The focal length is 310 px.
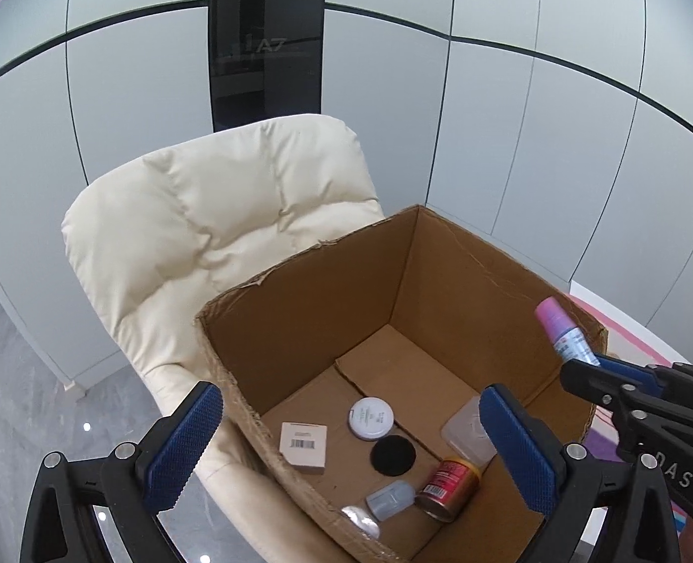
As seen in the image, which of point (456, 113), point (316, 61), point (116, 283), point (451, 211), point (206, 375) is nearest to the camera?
point (116, 283)

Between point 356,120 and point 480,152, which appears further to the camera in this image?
point 480,152

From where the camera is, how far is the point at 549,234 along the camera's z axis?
1.17 m

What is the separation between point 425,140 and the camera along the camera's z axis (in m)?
1.37

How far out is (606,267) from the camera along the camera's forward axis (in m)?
0.98

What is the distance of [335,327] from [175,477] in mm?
313

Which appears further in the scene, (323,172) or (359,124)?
(359,124)

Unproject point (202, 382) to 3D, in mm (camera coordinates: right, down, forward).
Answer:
(-53, 37, 99)

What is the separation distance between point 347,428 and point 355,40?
112.1 centimetres

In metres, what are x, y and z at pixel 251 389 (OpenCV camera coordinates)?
(-0.105, 0.118, 0.310)

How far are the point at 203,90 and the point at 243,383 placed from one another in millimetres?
749

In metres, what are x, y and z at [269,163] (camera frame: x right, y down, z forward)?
(-0.122, -0.189, 0.452)

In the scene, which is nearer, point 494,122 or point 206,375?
point 206,375

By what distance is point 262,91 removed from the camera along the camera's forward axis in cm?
74.8

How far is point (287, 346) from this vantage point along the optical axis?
0.32 metres

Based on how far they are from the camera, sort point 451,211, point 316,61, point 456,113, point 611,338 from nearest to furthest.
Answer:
point 611,338 < point 316,61 < point 456,113 < point 451,211

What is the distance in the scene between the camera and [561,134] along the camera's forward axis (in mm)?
927

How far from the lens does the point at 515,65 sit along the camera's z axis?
0.92 meters

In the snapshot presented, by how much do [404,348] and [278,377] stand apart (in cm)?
21.1

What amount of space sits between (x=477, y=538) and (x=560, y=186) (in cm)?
134.6

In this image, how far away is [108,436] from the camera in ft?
2.14

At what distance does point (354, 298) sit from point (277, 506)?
0.25 metres

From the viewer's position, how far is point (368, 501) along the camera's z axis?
0.898 feet
